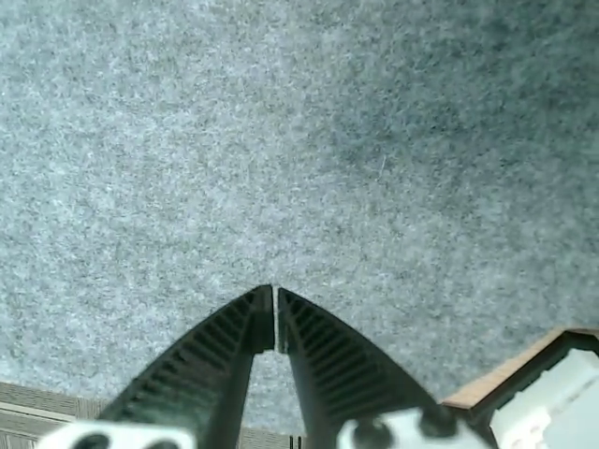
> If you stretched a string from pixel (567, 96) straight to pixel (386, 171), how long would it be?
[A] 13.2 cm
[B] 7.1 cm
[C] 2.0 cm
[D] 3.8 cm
[B] 7.1 cm
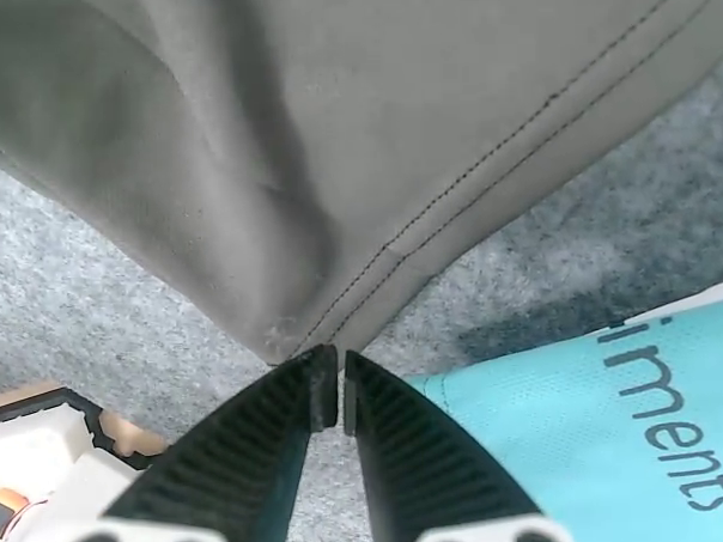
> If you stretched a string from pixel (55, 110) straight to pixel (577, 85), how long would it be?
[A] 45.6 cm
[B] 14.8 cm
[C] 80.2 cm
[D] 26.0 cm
[B] 14.8 cm
